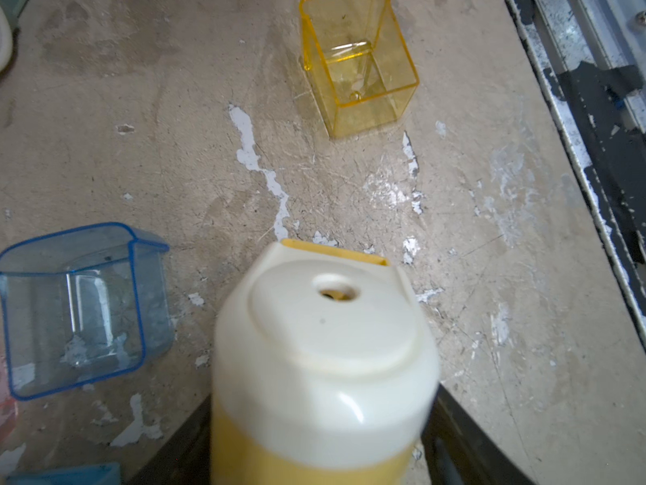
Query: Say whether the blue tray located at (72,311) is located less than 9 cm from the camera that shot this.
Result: no
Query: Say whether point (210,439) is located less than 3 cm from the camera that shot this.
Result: no
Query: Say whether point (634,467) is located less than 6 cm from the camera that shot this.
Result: no
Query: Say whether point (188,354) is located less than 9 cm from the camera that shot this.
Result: no
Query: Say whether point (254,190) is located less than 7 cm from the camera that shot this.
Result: no
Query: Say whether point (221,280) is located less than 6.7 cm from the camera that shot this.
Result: no
